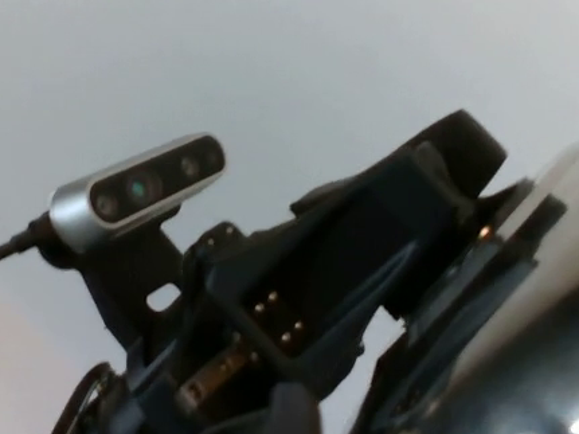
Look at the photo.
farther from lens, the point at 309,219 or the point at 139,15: the point at 139,15
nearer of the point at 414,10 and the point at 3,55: the point at 414,10
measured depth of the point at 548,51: 53.8 cm
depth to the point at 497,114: 56.0 cm
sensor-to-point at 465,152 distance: 25.6 cm
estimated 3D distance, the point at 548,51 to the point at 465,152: 31.5 cm
